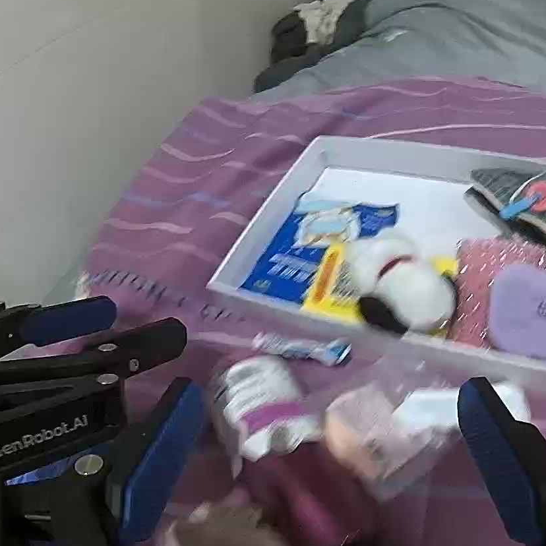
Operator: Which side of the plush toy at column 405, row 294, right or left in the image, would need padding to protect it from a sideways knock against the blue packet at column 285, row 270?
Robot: left
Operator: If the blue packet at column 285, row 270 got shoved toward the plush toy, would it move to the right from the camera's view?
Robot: yes
